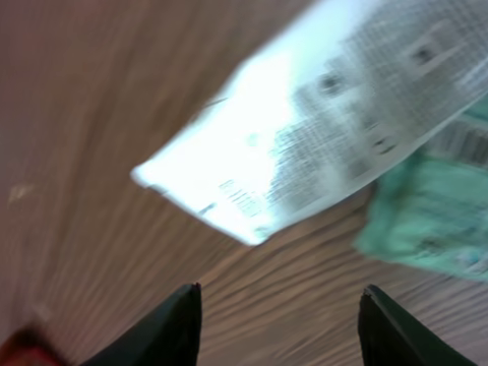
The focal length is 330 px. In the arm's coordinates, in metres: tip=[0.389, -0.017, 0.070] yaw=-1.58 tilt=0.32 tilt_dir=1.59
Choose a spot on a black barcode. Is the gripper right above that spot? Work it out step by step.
Black barcode: pixel (478, 146)
Spot straight below the gripper: (319, 214)
Error right in the image: about 0.053 m
Error up in the image: about 0.035 m
Image right, in the arm's axes = (cos(yaw), sin(yaw)) = (cos(-1.58), sin(-1.58)) = (-0.009, -1.000)
Image up, in the arm's axes = (-sin(yaw), cos(yaw)) = (1.000, -0.009)
Move = error right * image right + error up * image up = 0.053 * (-0.009, -1.000) + 0.035 * (1.000, -0.009) = (0.035, -0.053) m
New position = tip + move = (0.389, -0.017) + (0.035, -0.053) = (0.424, -0.070) m
Distance to move = sqrt(0.035^2 + (-0.053)^2) = 0.064 m
Lined up (within 0.02 m)? 0.064 >= 0.02, so no
